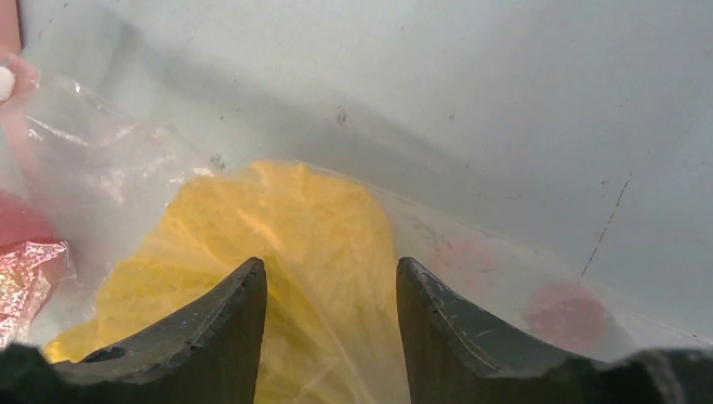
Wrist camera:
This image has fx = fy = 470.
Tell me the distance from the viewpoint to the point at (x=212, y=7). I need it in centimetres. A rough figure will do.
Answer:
around 23 cm
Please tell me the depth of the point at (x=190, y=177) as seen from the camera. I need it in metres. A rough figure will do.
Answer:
around 0.23 m
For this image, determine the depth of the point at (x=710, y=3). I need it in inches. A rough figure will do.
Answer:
around 6 in
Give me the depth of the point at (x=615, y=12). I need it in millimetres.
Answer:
around 163 mm
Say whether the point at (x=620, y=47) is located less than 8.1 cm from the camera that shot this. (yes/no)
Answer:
no
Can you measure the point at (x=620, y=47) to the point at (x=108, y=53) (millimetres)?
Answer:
around 247 mm
